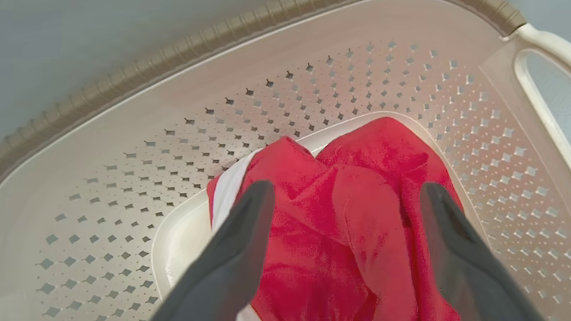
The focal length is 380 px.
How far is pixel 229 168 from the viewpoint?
283mm

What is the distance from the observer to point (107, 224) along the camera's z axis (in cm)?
25.7

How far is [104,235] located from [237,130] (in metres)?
0.105

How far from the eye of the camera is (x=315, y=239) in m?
0.224

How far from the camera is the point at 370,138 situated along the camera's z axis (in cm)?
24.0

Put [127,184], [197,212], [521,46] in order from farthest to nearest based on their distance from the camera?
1. [197,212]
2. [127,184]
3. [521,46]

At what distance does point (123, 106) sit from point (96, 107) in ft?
0.035

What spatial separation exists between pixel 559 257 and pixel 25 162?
0.850ft

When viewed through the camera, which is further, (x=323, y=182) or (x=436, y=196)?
(x=323, y=182)

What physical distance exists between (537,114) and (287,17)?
12.8 centimetres

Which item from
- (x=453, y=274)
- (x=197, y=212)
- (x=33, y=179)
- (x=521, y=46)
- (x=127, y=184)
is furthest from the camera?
(x=197, y=212)

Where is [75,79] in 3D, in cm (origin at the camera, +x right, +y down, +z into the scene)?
(-10.4, -4.1, 20.2)

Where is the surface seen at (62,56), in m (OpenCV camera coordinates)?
(-0.100, -0.047, 0.182)

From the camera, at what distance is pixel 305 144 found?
0.945 feet

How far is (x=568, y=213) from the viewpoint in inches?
6.27

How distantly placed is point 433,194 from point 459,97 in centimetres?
14.0

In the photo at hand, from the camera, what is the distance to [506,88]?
167 mm

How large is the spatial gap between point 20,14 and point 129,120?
0.064 metres

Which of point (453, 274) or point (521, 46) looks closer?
point (453, 274)

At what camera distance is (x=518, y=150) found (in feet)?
0.587

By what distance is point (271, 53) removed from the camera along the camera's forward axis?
7.58 inches

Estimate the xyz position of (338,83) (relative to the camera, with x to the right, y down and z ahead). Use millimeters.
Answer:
(33, -48, 232)
